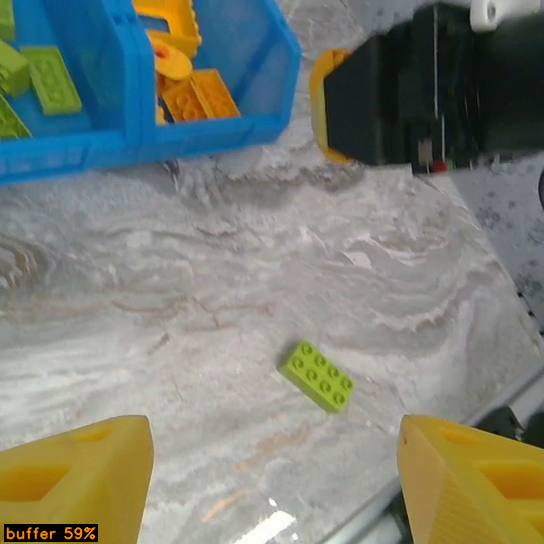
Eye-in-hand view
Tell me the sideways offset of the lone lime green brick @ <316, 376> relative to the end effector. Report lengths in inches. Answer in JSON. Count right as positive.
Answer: {"right_in": 1.5}
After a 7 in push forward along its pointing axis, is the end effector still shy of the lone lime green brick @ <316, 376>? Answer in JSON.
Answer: {"answer": true}
